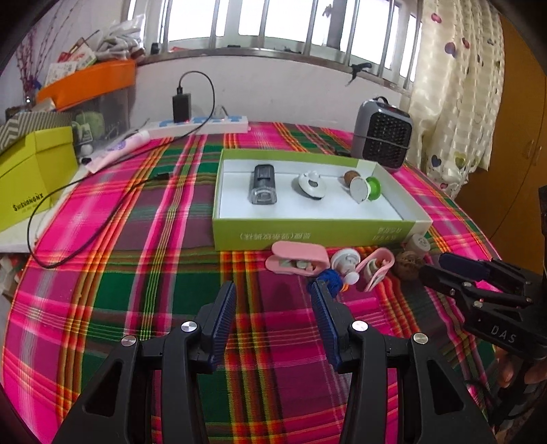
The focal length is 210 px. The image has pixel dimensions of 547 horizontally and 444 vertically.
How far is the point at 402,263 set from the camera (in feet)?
0.542

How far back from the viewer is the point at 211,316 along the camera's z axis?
85 mm

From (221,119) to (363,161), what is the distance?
32.0cm

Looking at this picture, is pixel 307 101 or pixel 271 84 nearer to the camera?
pixel 271 84

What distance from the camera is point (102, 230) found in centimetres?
17.4

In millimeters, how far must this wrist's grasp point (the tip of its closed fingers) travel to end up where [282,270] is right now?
34

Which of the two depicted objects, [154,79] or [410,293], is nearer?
[410,293]

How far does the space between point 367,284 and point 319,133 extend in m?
0.454

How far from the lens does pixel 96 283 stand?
130mm

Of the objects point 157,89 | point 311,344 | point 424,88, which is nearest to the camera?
point 311,344

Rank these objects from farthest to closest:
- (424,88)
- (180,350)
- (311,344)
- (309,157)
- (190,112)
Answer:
(424,88)
(190,112)
(309,157)
(311,344)
(180,350)

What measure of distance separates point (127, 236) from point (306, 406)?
21.1cm

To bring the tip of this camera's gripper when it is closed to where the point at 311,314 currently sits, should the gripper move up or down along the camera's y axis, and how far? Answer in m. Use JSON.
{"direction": "down", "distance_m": 0.025}

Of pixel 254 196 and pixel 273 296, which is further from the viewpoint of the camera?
pixel 254 196

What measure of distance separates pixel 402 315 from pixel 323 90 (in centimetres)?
63.7

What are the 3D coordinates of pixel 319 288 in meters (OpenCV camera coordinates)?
(0.024, 0.029, 0.105)

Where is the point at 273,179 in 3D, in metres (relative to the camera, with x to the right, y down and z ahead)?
(0.000, -0.060, 0.234)

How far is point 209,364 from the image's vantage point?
0.212ft

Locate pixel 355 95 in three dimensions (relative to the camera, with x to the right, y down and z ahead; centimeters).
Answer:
(26.6, -44.7, 54.7)

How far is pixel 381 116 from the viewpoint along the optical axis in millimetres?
284

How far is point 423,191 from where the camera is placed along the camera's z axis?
13.32 inches

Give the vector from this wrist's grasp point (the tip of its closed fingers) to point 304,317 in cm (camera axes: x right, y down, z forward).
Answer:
(2.2, 2.6, 1.1)

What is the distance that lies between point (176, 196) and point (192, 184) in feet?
0.096

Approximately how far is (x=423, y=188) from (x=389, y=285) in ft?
1.037

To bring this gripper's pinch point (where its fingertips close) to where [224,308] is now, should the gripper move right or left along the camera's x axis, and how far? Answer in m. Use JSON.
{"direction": "left", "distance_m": 0.023}

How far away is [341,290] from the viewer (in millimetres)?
156

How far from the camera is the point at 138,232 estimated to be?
18.0 cm
